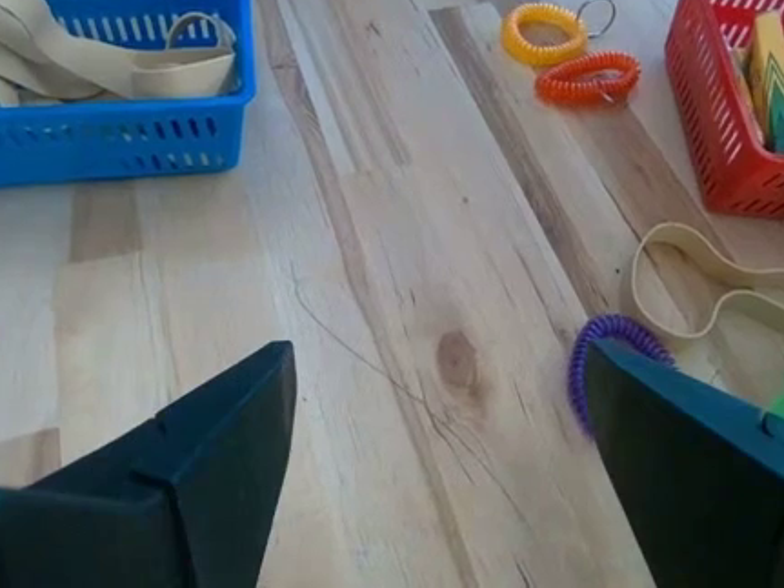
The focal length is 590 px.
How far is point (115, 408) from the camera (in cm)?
22.4
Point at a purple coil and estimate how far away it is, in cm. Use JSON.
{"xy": [608, 326], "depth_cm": 25.6}
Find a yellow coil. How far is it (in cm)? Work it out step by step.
Location: (535, 13)
Edges: (502, 34), (586, 34)
Size in the image = 586 − 502 = 84 px
Real size ≈ 5.2 cm
Distance = focal length × real size / size in the image = 590 × 5.2 / 84 = 36.5 cm
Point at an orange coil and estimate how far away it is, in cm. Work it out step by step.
Location: (562, 88)
Edges: (535, 83), (638, 74)
Size in the image = √((638 − 535)² + (83 − 74)²) = 103 px
Real size ≈ 6.1 cm
Distance = focal length × real size / size in the image = 590 × 6.1 / 103 = 34.9 cm
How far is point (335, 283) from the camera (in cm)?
26.2
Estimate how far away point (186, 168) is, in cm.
27.5
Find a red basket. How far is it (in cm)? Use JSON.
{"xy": [757, 184], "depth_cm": 27.3}
